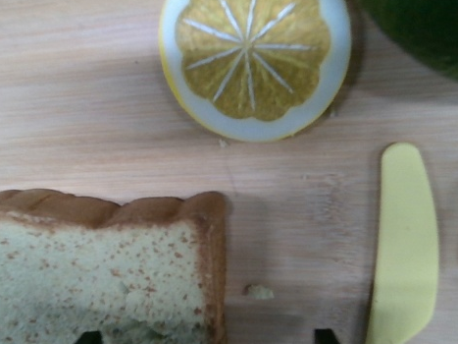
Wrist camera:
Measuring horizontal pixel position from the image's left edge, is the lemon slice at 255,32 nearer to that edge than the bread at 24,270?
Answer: no
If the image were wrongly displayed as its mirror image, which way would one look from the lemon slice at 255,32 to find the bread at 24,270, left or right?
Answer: right
